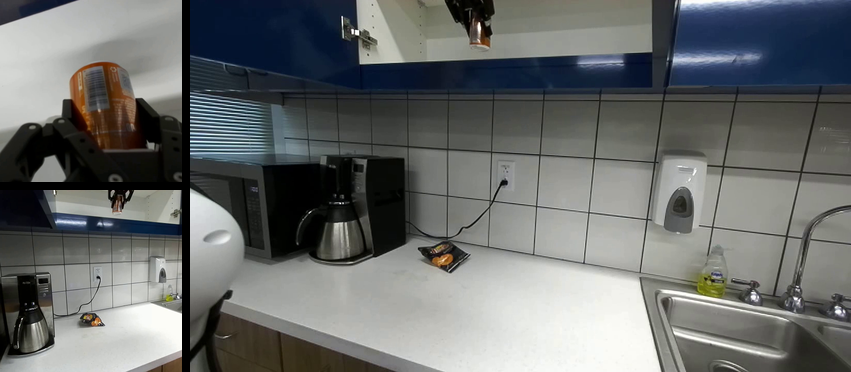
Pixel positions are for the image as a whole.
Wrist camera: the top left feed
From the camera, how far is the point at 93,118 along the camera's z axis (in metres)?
0.134

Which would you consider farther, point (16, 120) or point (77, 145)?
point (16, 120)

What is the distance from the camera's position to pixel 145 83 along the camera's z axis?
0.950ft

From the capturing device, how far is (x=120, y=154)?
0.312ft

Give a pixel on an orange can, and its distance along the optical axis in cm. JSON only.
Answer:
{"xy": [106, 108], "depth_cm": 13.5}

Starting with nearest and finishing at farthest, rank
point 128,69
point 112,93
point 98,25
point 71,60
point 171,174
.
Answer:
point 171,174 → point 112,93 → point 98,25 → point 71,60 → point 128,69

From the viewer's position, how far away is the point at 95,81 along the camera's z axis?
0.483 ft

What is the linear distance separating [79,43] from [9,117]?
0.215 m

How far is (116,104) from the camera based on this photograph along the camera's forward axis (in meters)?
0.137

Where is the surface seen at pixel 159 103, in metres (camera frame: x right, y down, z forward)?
(0.126, 0.024, 0.362)

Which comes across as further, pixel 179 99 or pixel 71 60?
pixel 179 99

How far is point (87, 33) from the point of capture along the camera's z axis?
0.188 m

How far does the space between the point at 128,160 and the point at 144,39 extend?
0.504 feet

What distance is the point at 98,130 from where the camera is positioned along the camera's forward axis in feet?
0.421

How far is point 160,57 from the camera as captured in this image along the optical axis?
242 millimetres

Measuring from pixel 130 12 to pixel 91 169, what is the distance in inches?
5.94

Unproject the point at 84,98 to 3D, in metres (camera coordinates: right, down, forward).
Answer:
(-0.005, 0.006, 0.145)

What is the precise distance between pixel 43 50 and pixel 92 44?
5.4 centimetres
